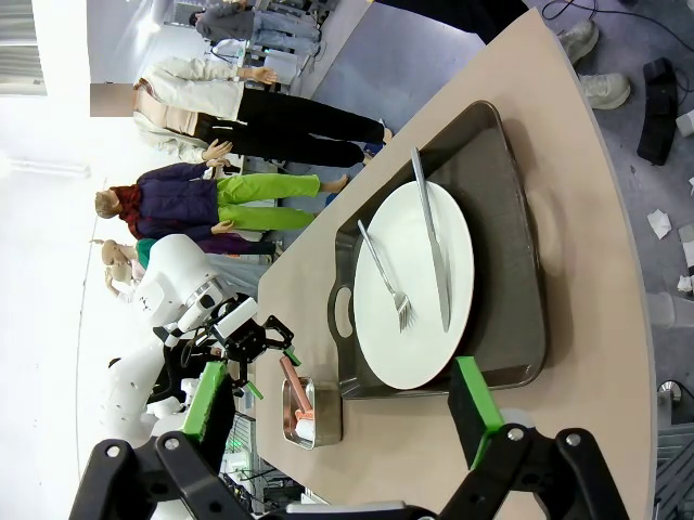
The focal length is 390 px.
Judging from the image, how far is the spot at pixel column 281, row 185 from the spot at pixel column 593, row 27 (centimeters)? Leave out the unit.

206.9

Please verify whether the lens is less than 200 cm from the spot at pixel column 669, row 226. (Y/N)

Y

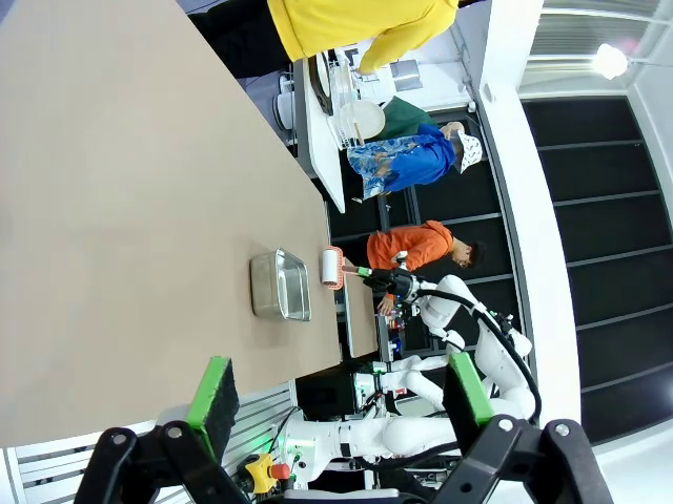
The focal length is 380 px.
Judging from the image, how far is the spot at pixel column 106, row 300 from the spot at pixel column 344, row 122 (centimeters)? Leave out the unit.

211.9

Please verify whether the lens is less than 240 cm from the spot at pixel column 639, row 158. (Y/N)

N

